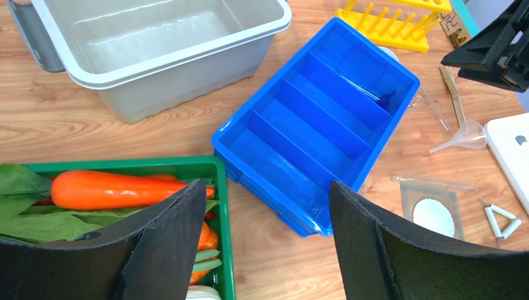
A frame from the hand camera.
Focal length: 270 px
Say someone nudges the carrot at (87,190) straight away from the middle of the picture. Would it slide left or right?
left
The carrot gets reached by a sideways scan starting at the image centre if the scan goes which way, left or right?
left
